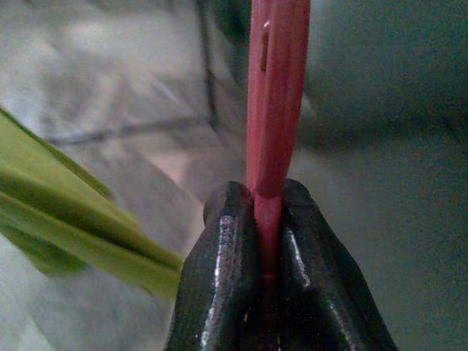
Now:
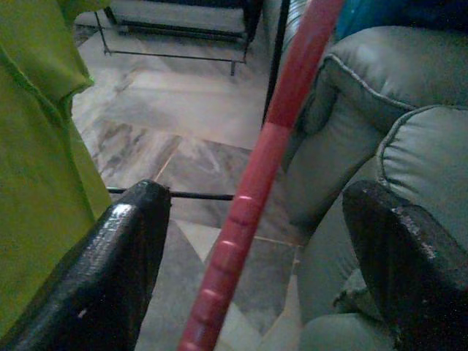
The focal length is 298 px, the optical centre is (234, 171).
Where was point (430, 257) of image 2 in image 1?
on the gripper
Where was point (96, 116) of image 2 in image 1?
[35, 72]
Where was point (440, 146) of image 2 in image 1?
out of view
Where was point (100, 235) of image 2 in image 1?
on the gripper
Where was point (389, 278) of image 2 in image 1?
on the gripper
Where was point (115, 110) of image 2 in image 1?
[54, 63]
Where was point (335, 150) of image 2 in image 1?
hidden
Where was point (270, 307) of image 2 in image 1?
hidden
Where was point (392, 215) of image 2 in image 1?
on the gripper
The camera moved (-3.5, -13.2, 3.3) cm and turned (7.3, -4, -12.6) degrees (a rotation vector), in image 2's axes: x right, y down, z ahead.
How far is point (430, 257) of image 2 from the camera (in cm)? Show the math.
Match in image 1: it moves with the camera, so can't triangulate
Estimated depth ≈ 6.3 cm
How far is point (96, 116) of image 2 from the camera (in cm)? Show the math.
Match in image 1: (35, 72)
Lens distortion: small
With the camera's turn undone = (35, 72) rotated by (-7.3, 4, 12.6) degrees = (91, 80)
Shift in y = 80 - 116 = -36 px
Pixels from centre = 80 - 171 = -91 px
Depth = (focal length * move down - pixels from centre * move ahead) / shift = (298 * (-13.2) - (-91) * 3.3) / (-36) = (-3933.6 - (-300.3)) / (-36) = -3633.3 / (-36) = 100.9 cm
